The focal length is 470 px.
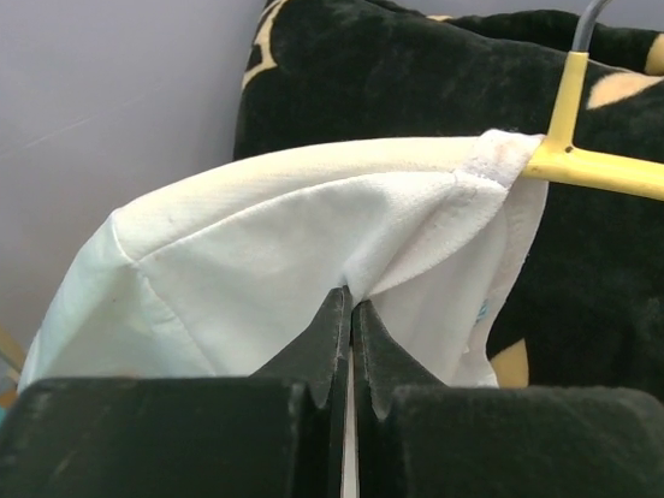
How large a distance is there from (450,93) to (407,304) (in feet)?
0.91

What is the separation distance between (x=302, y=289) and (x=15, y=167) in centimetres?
48.3

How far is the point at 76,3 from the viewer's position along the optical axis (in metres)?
0.47

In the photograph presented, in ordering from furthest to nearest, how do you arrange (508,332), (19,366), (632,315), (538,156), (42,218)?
1. (42,218)
2. (19,366)
3. (508,332)
4. (632,315)
5. (538,156)

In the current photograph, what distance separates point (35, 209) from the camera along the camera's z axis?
536 millimetres

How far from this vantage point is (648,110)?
1.022 feet

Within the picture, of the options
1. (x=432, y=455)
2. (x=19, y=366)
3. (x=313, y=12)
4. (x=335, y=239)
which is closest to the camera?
(x=432, y=455)

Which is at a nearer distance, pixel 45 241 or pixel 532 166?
pixel 532 166

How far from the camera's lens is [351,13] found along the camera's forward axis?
18.85 inches

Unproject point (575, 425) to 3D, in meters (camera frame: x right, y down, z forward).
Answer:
(0.017, 0.012, 0.032)

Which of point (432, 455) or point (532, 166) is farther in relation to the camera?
point (532, 166)

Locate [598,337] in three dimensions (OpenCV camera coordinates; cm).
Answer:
(18.3, 6.1, 31.2)

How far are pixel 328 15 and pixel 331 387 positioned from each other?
0.48m

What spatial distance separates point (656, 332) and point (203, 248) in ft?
0.95

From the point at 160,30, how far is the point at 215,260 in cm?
49.1

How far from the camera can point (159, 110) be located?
58.8cm

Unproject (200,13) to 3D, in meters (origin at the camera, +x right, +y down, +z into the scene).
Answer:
(-0.158, -0.282, 0.567)

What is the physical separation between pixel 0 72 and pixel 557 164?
528mm

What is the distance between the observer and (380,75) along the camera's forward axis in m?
0.41

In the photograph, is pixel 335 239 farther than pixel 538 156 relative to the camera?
Yes

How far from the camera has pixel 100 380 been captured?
0.116ft

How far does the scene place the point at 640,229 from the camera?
290mm

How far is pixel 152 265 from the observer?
16.1 centimetres
